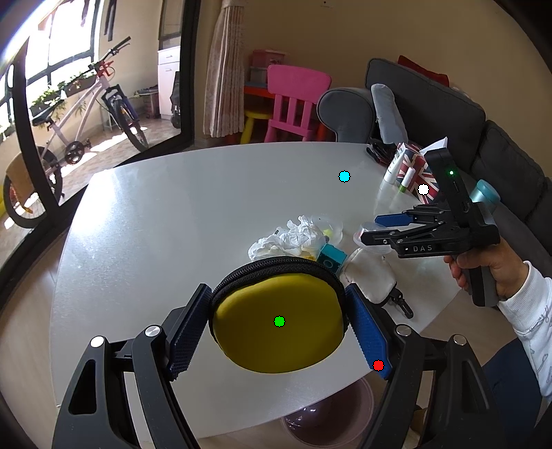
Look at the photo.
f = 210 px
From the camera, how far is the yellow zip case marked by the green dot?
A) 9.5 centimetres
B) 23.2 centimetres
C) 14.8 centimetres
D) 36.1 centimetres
A) 9.5 centimetres
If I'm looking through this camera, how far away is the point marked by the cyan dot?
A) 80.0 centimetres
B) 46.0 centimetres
B) 46.0 centimetres
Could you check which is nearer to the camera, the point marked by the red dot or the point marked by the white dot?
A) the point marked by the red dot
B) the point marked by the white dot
A) the point marked by the red dot
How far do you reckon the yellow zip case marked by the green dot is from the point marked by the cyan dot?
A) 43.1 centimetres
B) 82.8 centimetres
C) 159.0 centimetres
A) 43.1 centimetres
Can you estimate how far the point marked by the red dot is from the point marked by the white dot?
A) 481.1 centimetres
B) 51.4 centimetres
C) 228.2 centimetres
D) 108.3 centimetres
B) 51.4 centimetres
